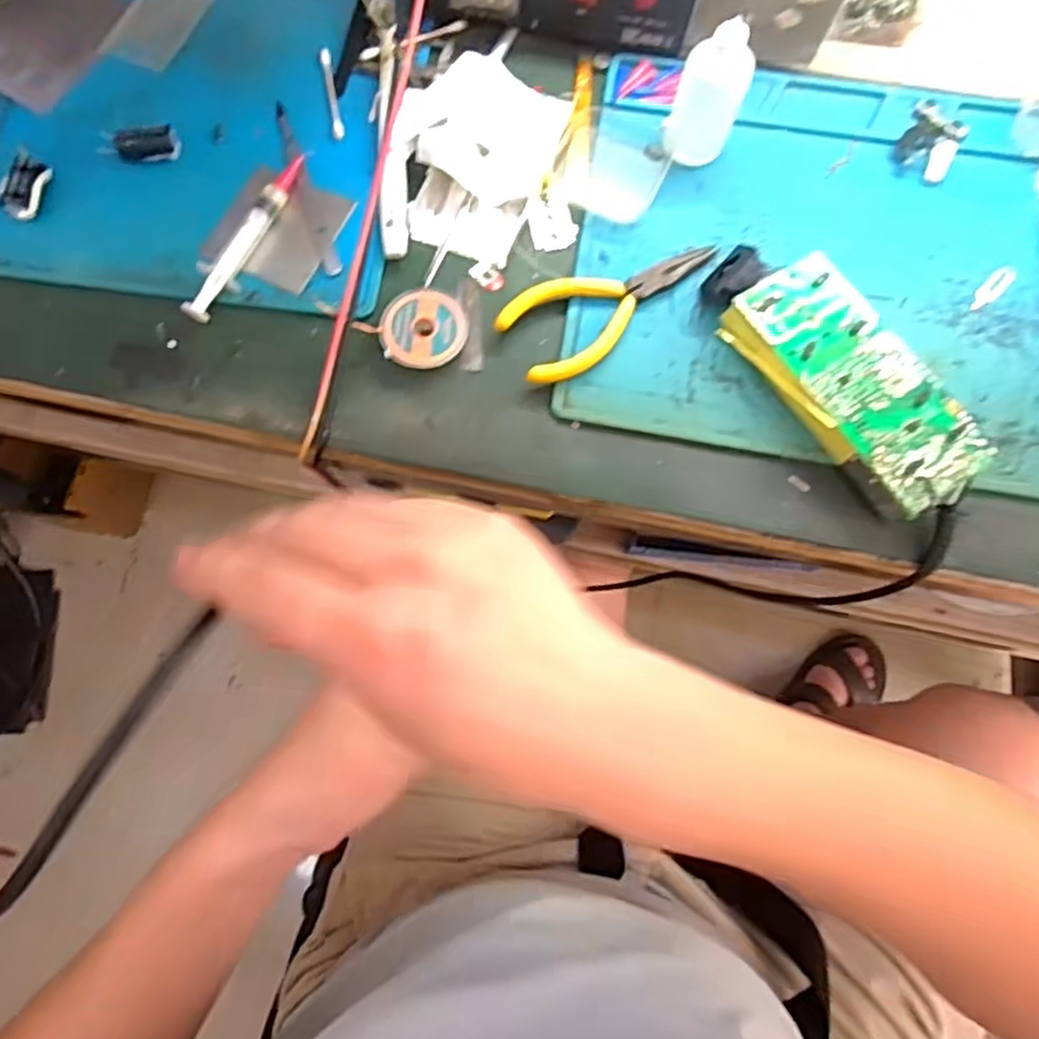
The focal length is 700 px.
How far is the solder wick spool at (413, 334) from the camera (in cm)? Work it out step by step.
Opposite edges: (369, 331), (469, 331)
Actual size across the view: about 5.4 cm
Size in pixels = 469 - 369 = 100 px
Distance from the camera = focal length * actual size / size in pixels = 700 * 5.4 / 100 = 37.8 cm
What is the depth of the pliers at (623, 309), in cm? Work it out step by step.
Opposite edges: (527, 372), (716, 255)
Actual size across the view: about 12.1 cm
Size in pixels = sqrt((716 - 527)^2 + (372 - 255)^2) = 222 px
Distance from the camera = focal length * actual size / size in pixels = 700 * 12.1 / 222 = 38.2 cm
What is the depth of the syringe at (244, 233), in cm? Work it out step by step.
Opposite edges: (303, 155), (191, 319)
Actual size across the view: about 11.3 cm
Size in pixels = sqrt((303 - 191)^2 + (319 - 155)^2) = 199 px
Distance from the camera = focal length * actual size / size in pixels = 700 * 11.3 / 199 = 39.7 cm
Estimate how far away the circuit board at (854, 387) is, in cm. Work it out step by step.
Opposite edges: (756, 278), (960, 500)
Actual size across the view: about 15.5 cm
Size in pixels = sqrt((960 - 756)^2 + (500 - 278)^2) = 301 px
Distance from the camera = focal length * actual size / size in pixels = 700 * 15.5 / 301 = 36.0 cm
